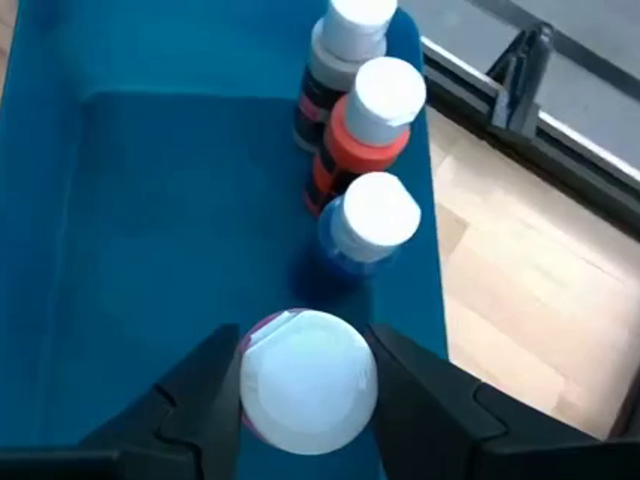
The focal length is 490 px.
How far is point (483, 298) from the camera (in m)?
0.266
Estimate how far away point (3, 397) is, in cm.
20.3
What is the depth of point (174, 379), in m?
0.077
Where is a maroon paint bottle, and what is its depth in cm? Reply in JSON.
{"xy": [307, 380], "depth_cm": 9.1}
